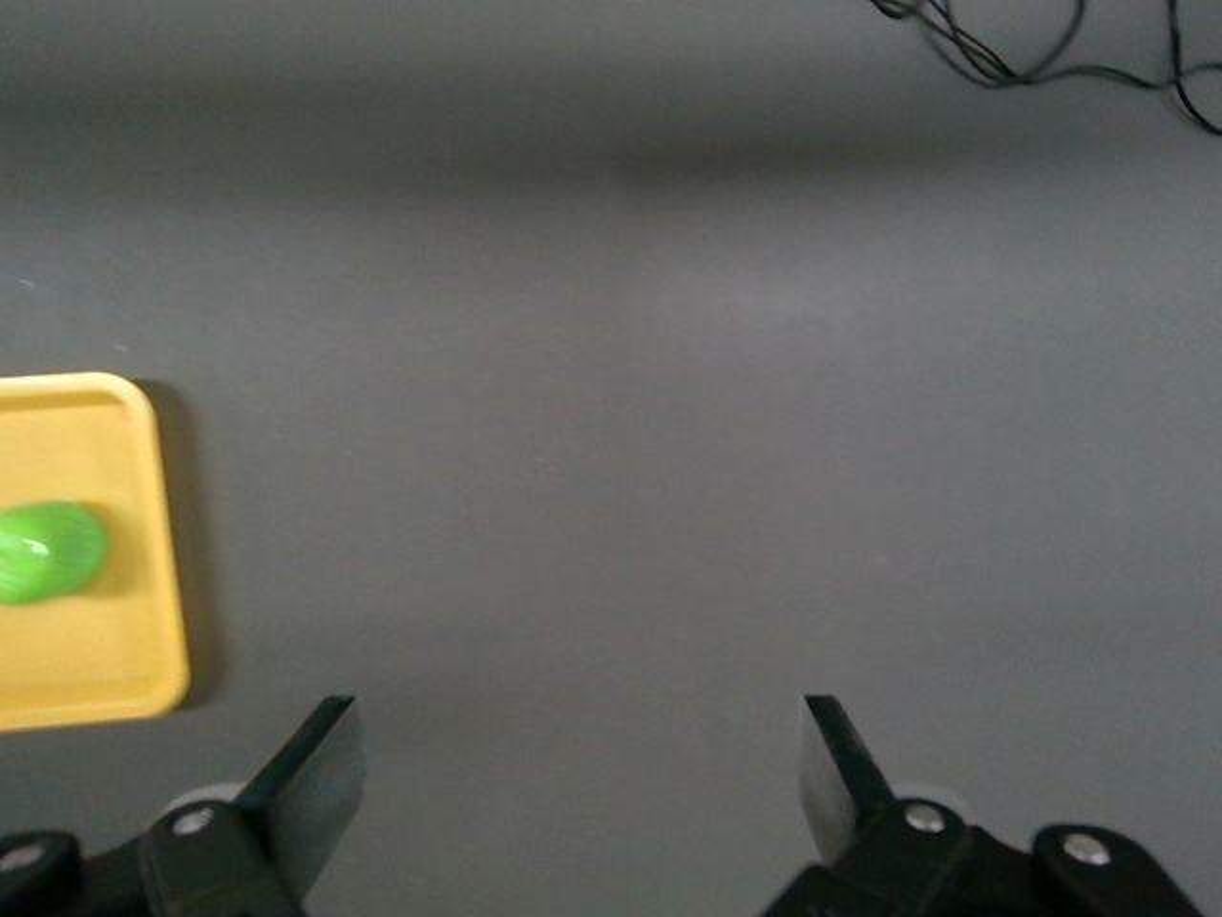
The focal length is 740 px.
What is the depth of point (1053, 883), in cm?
9.2
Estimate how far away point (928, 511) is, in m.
0.614
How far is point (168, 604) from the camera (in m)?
0.558
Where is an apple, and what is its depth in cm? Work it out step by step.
Pixel: (48, 551)
Opposite edges: (54, 501), (54, 597)
Span in pixels = 597 - 501 = 96 px
Actual span ≈ 7.2 cm
Distance from the camera = focal length × actual span / span in pixels = 740 × 7.2 / 96 = 55.5 cm
